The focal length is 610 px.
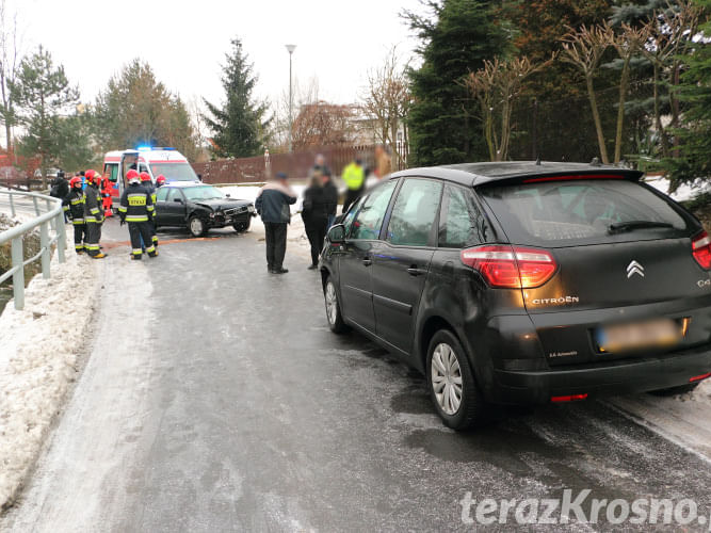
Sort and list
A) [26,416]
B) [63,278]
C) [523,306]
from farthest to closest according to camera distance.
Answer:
1. [63,278]
2. [26,416]
3. [523,306]

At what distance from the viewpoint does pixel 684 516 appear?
2958 millimetres

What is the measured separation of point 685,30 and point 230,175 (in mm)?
35093

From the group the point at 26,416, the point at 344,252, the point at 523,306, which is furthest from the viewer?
the point at 344,252

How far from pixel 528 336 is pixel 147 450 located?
2.45 meters

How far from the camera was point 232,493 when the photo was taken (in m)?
3.32

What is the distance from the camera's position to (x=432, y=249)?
4.17m

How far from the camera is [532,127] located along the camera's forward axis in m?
17.1

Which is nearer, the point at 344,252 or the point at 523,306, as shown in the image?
the point at 523,306

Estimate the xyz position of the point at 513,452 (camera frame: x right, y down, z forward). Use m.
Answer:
(0.95, 1.12, 3.70)

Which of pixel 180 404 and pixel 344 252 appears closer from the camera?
pixel 180 404

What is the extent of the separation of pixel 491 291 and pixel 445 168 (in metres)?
1.37

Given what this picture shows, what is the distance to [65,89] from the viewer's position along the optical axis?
44.5m

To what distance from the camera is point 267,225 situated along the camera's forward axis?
11.0 meters

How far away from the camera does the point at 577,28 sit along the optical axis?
21.7 meters

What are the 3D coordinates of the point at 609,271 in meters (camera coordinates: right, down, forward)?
(1.43, 0.03, 3.47)

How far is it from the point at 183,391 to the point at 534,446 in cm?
277

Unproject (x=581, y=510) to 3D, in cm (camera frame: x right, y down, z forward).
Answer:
(112, 120, 305)

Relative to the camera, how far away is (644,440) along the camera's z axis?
148 inches

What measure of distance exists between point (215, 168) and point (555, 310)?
42.8 m

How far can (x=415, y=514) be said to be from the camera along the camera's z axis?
121 inches

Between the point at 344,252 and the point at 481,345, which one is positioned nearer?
the point at 481,345

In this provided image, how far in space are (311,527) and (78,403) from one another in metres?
2.64
